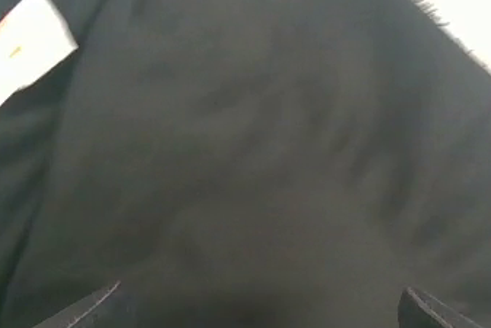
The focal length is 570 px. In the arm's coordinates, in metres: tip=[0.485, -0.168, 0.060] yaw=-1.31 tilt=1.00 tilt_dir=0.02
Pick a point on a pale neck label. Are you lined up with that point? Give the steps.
Pale neck label: at (16, 50)
Where the gripper would land, going straight down: (220, 294)
Gap right in the image ≈ -0.064 m
Gap up in the image ≈ 0.073 m
Image right, in the arm's axes = (cos(yaw), sin(yaw)) = (cos(-1.31), sin(-1.31)) = (0.258, -0.966)
Image up, in the arm's axes = (-sin(yaw), cos(yaw)) = (0.966, 0.258)
Move = gap right · image right + gap up · image up = -0.064 · (0.258, -0.966) + 0.073 · (0.966, 0.258) = (0.054, 0.081) m
New position = tip + move = (0.485, -0.168) + (0.054, 0.081) = (0.539, -0.087) m
Length of the move = √(0.054² + 0.081²) = 0.097 m
Lined up (within 0.02 m)? 0.097 ≥ 0.02, so no
